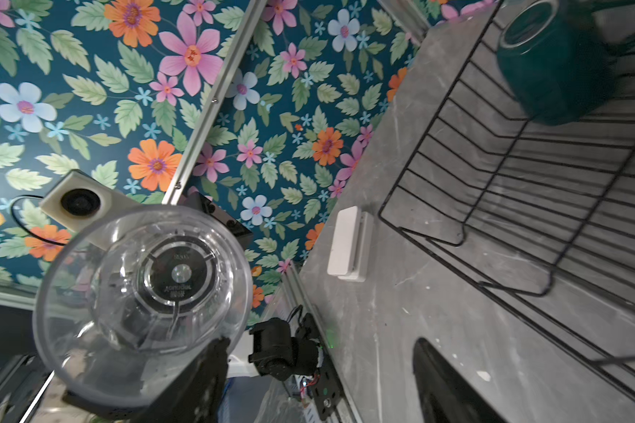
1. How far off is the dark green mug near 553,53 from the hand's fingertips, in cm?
33.1
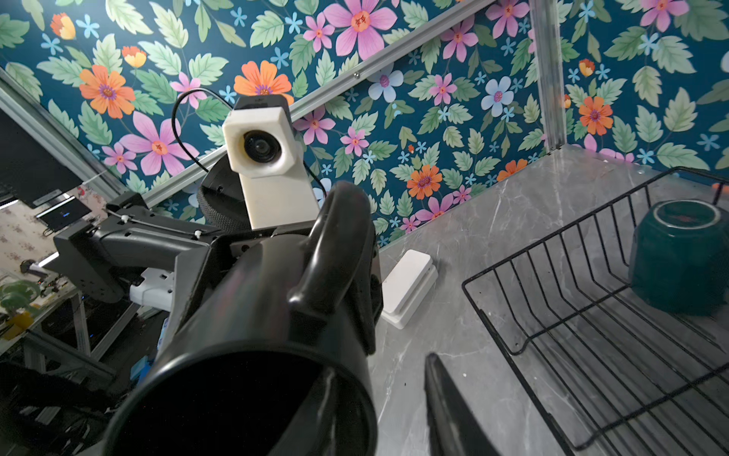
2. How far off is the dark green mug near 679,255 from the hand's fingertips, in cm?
36.3
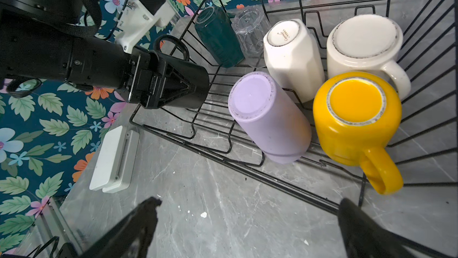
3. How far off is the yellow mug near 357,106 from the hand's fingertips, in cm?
14.6
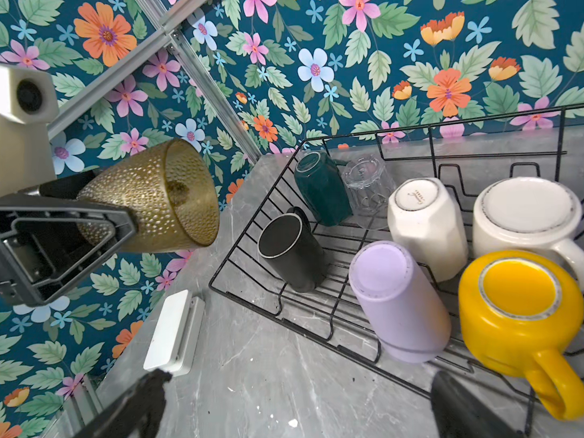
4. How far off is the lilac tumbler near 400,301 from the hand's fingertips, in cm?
16.7
